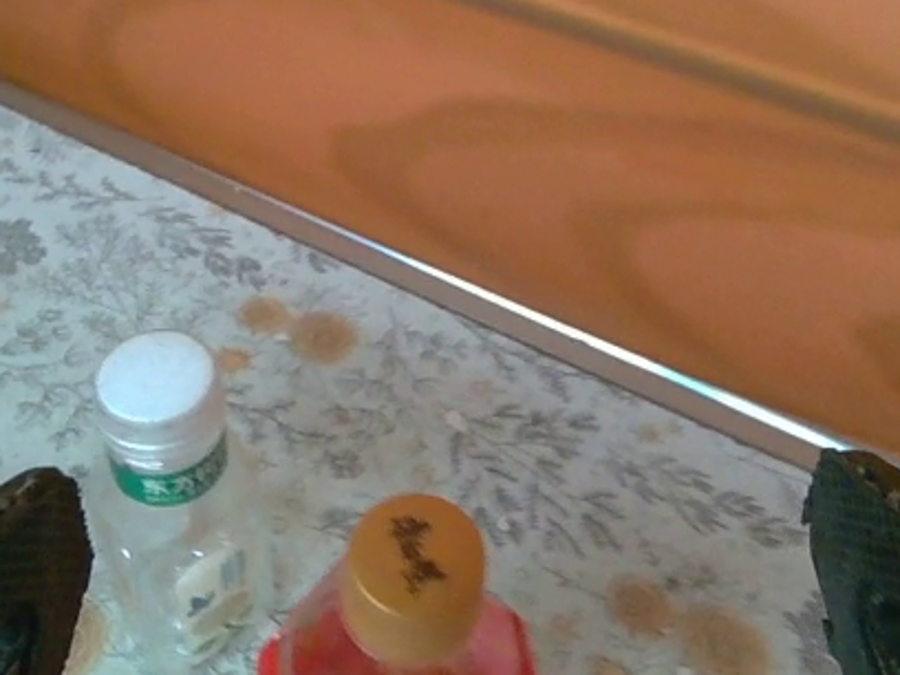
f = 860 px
The gold-orange cap @ (415, 563) doesn't move, so does the slim bottle @ (175, 515) have to travel farther from the camera or closer to the camera to get to it?
Closer
Which horizontal direction does the slim bottle @ (175, 515) take toward the red bottle @ (400, 645) in this image, right or left?
Right
In the photo, is the gold-orange cap @ (415, 563) right or left of the slim bottle @ (175, 515)?
Right
Quick one: the gold-orange cap @ (415, 563) narrower than 0.01 metres?
No
